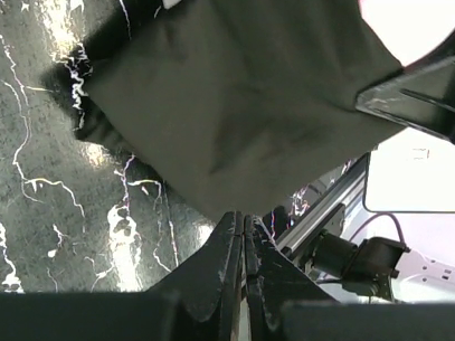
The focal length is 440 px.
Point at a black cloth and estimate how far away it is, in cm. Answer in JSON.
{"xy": [231, 93], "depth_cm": 34.2}
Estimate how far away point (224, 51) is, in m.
0.325
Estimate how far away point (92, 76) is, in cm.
29.1
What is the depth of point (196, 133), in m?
0.347
